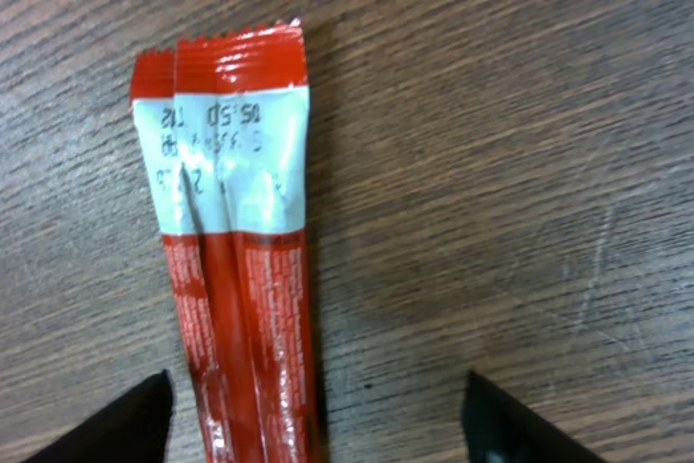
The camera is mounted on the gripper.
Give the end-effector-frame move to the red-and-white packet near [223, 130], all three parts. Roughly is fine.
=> 2 cm to the left / 6 cm up / 0 cm forward
